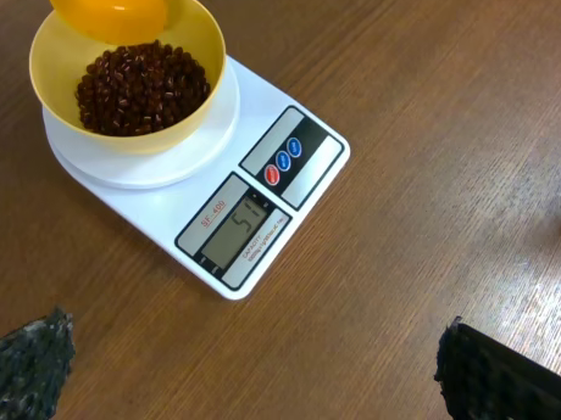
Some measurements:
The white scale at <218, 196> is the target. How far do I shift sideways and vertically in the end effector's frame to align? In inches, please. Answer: 1.2 in to the left, then 2.0 in down.
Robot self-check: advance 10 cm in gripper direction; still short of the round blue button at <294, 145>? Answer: Yep.
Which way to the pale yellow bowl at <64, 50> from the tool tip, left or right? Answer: Left.
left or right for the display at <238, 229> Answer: Left.
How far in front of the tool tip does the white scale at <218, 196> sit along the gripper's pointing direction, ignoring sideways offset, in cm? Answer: 18.7 cm.
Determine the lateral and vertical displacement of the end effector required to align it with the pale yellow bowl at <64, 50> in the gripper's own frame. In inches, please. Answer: 5.2 in to the left, then 1.9 in up.
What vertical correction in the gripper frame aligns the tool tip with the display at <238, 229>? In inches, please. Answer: 2.7 in down.
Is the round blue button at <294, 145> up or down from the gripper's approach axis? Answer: Down.
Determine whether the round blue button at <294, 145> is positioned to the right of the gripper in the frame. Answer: Yep.
